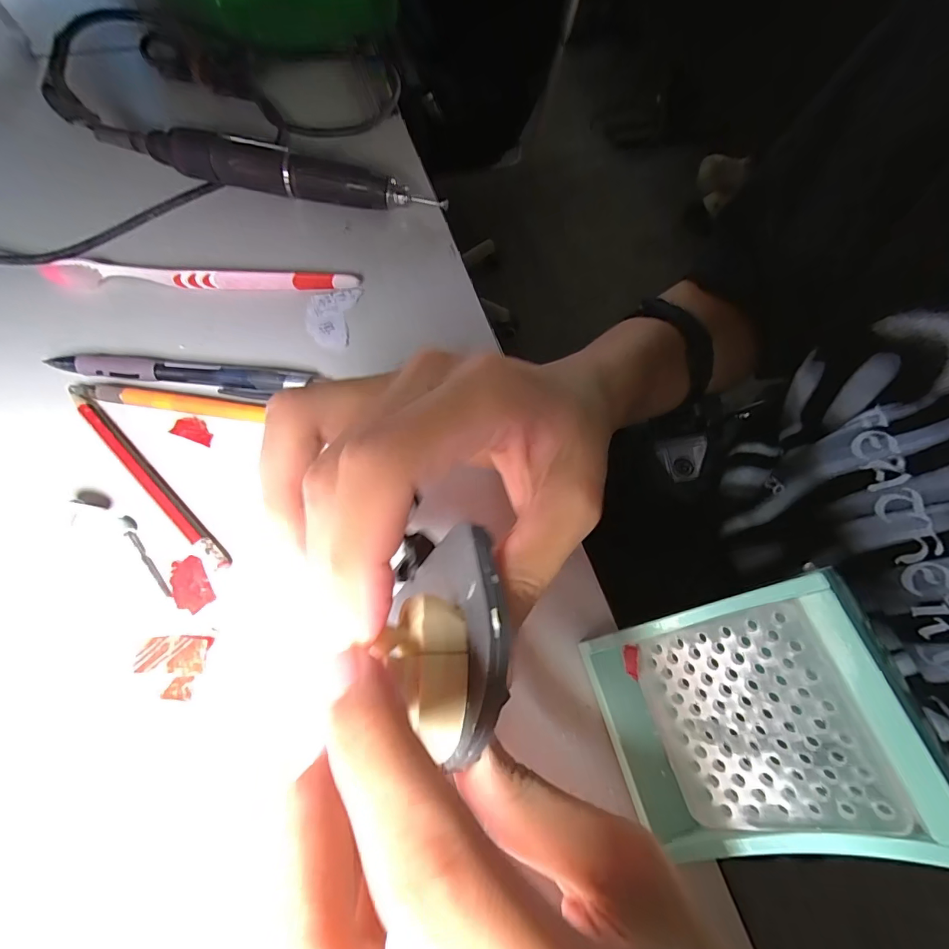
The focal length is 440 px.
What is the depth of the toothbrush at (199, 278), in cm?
25.5
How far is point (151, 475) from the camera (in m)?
0.203
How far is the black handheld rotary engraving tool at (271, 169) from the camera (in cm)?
28.2
